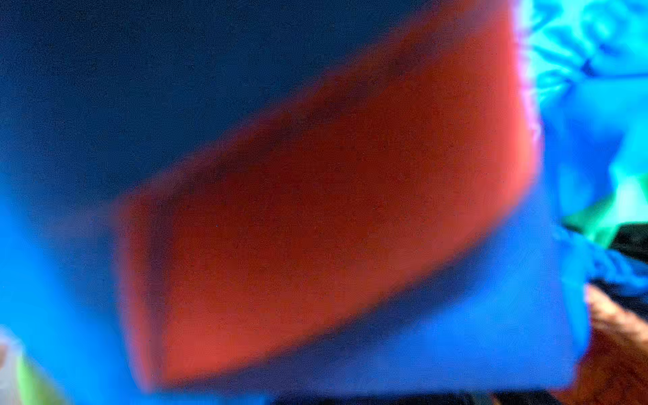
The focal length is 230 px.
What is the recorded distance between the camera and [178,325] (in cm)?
6.5

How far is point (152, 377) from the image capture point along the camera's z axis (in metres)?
0.065

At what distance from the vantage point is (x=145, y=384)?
2.40 inches

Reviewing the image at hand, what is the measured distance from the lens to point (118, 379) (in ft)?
0.217

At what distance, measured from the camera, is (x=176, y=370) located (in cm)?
6.4

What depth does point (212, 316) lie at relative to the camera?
6.4cm

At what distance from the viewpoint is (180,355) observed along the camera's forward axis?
0.211 ft

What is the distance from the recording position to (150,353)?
0.065m
